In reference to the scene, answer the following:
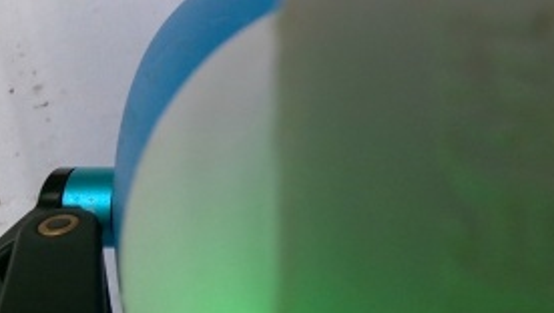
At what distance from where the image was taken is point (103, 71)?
0.248 meters

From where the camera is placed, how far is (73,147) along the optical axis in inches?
9.63

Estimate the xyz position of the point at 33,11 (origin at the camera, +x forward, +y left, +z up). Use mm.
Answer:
(246, 144, 86)

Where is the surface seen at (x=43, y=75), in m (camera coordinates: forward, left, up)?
(0.245, 0.136, 0.047)

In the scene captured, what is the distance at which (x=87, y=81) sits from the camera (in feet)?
0.811

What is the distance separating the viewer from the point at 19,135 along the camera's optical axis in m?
0.242

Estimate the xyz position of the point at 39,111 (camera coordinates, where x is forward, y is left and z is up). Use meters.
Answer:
(0.244, 0.138, 0.026)

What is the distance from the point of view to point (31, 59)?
245mm

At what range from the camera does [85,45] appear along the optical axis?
24.8cm

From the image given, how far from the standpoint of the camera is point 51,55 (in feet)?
0.807

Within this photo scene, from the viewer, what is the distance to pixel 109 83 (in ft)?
0.814

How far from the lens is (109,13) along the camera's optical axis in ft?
0.821
